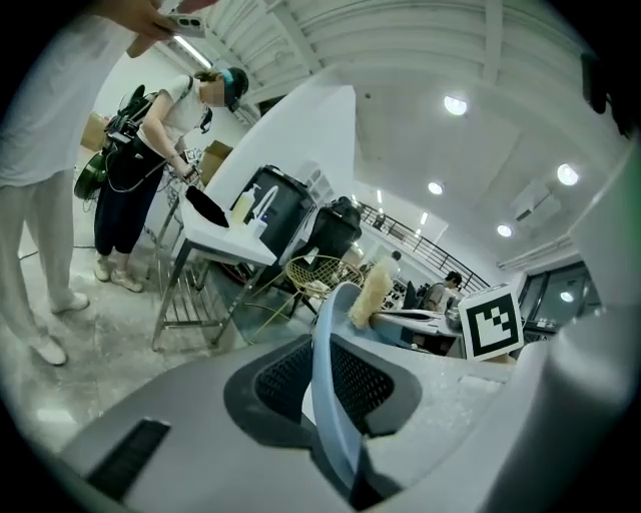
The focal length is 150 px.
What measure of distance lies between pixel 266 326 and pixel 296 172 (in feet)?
8.13

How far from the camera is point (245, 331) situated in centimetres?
88.6

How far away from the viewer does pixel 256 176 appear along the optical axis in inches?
51.11

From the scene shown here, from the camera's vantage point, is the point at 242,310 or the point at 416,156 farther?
the point at 416,156

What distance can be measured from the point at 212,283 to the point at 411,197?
301.69 inches

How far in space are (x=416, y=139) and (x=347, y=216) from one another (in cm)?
554.5

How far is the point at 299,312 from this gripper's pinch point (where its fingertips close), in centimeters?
158.4

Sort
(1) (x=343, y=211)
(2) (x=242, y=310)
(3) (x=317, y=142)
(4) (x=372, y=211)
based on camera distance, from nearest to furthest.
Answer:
(2) (x=242, y=310), (1) (x=343, y=211), (3) (x=317, y=142), (4) (x=372, y=211)

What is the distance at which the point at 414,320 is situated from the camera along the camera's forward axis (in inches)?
6.92

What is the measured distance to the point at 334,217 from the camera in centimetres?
134.0

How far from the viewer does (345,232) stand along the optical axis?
1.29 m

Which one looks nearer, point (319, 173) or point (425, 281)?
point (319, 173)

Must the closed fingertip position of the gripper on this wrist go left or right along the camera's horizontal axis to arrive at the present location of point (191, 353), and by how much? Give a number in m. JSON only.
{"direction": "left", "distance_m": 0.785}

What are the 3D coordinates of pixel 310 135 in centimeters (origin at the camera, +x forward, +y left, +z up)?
(206.2, 13.9, 199.9)

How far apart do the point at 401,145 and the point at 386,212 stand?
290.6cm

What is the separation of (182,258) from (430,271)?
20.989 feet

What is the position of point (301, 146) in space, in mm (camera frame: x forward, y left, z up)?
(2085, 280, 1786)

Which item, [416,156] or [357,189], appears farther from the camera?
[357,189]

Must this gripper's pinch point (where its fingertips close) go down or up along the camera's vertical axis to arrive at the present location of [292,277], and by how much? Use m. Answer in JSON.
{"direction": "down", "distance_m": 0.067}

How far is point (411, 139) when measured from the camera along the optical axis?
403.9 centimetres

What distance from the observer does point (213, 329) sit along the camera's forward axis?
2.864 feet

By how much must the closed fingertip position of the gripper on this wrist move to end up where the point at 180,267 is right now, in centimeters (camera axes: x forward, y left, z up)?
(34.8, 53.7, 2.1)

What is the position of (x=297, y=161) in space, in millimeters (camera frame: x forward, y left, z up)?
(2250, 358, 1609)

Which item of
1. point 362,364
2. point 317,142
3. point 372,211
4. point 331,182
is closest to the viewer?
point 362,364

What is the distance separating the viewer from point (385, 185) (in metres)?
6.55

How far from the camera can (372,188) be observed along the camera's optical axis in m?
6.76

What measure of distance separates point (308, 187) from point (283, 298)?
207.6 centimetres
